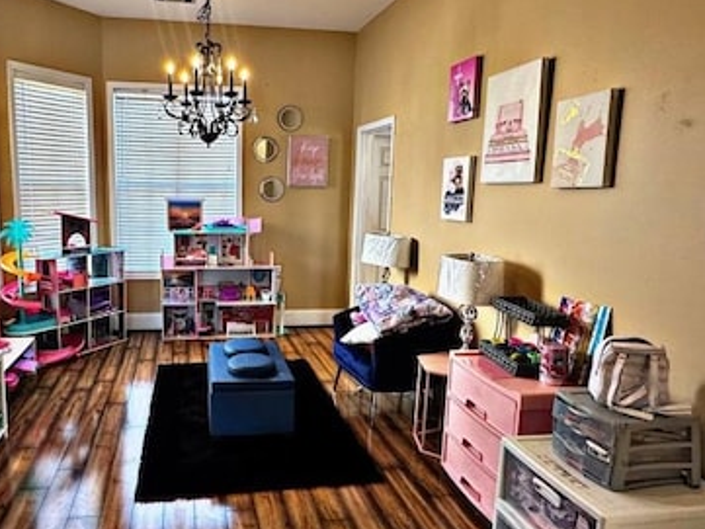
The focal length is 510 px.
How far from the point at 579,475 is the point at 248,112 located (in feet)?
8.61

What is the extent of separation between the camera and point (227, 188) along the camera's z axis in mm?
5022

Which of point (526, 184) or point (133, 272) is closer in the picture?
point (526, 184)

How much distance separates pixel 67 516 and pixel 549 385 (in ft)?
7.31

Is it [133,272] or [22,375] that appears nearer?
[22,375]

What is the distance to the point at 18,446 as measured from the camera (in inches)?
103

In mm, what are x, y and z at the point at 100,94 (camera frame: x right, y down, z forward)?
(-2383, -1602, 4398)

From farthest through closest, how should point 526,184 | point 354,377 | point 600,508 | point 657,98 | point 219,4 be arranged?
point 219,4 > point 354,377 > point 526,184 > point 657,98 > point 600,508

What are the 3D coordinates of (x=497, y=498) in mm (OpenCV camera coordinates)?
(541, 938, 2211)

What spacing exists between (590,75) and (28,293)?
408cm

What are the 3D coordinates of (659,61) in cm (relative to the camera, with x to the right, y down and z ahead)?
(110, -76, 217)

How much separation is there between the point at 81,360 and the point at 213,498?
7.64 feet

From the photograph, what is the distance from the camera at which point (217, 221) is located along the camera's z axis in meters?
4.77

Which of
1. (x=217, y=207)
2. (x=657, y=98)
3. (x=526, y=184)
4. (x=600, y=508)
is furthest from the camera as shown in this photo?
(x=217, y=207)

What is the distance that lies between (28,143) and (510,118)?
3.67 m

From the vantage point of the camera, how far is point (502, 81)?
3013mm

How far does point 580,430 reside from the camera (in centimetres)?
195

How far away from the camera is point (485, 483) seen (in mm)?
2479

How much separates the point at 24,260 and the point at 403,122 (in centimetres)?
332

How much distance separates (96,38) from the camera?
432 centimetres

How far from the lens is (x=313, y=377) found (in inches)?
157

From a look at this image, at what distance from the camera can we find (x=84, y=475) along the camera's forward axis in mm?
2440

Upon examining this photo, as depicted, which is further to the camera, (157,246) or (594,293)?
(157,246)
